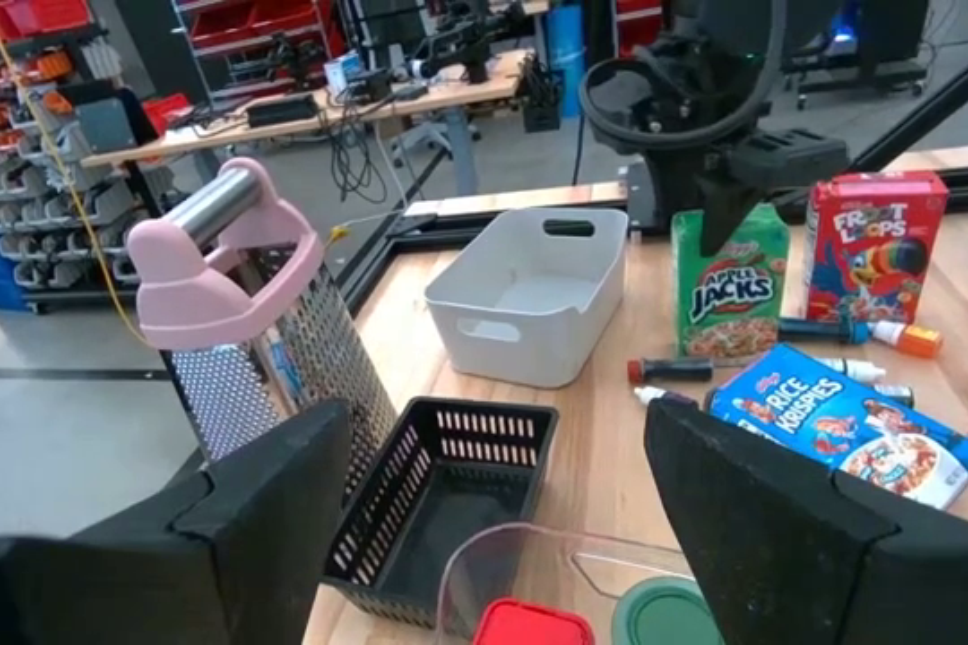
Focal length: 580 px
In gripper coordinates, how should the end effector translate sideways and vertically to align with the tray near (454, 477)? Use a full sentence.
The in-plane displacement from the gripper axis to the tray near (454, 477) amounts to 0.7 centimeters to the left and 19.6 centimeters down.
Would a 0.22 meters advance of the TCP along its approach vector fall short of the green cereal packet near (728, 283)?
Yes.
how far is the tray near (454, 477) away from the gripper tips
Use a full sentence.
The Euclidean distance from the gripper fingertips to the tray near (454, 477) is 33.5 centimeters.
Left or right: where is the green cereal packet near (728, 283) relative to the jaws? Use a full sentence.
From the hand's current position, the green cereal packet near (728, 283) is to the right.
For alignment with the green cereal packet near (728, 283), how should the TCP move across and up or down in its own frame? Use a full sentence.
The sideways and vertical offset from the gripper's axis to the green cereal packet near (728, 283) is 19.9 centimeters to the right and 6.2 centimeters down.
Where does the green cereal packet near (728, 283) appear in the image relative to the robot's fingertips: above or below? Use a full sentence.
In the image, the green cereal packet near (728, 283) is above the robot's fingertips.
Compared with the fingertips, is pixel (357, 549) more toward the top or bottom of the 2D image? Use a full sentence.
Pixel (357, 549) is closer to the bottom edge than the fingertips.
